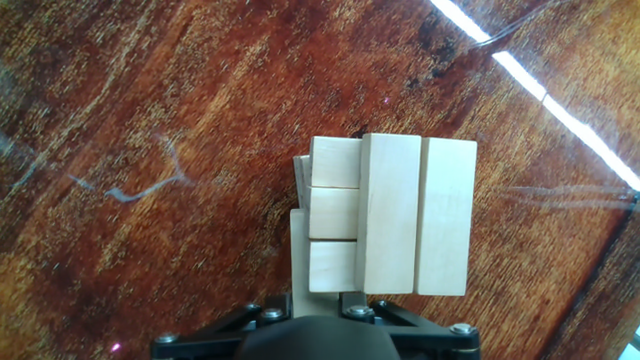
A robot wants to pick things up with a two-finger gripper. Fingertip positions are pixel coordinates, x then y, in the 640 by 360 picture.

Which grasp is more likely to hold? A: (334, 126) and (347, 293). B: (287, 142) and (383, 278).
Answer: A

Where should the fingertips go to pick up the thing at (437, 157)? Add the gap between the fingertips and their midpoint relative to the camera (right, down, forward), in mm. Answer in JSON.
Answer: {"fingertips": [[362, 289], [389, 125]], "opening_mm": 90, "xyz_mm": [29, 17, 244]}

